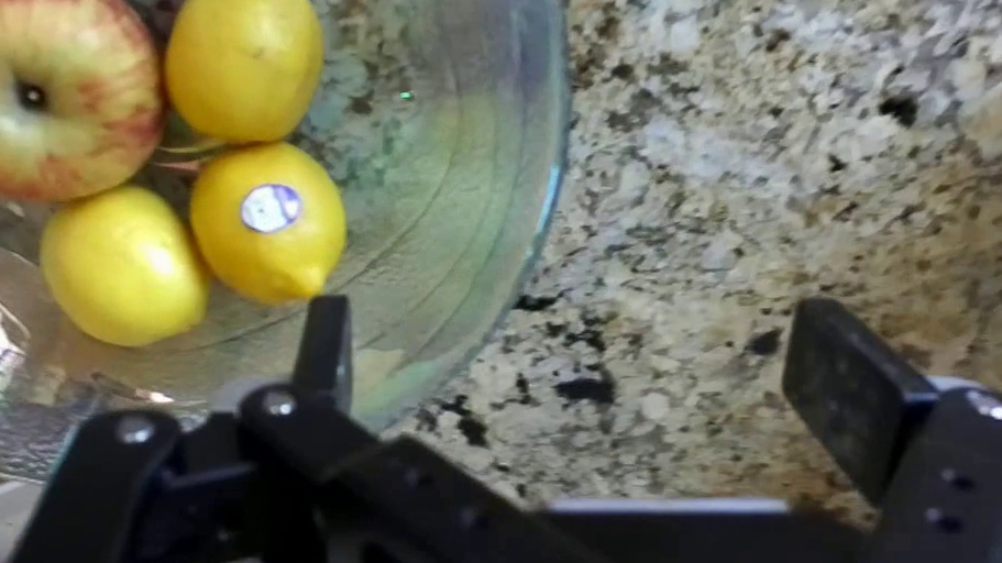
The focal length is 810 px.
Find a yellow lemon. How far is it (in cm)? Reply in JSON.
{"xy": [244, 58], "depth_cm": 27.2}
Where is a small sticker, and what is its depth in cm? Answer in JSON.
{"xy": [273, 201], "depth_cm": 29.2}
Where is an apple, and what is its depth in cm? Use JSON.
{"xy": [34, 80], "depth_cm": 26.1}
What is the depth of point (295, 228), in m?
0.294
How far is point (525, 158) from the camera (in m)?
0.259
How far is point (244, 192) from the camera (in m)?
0.294
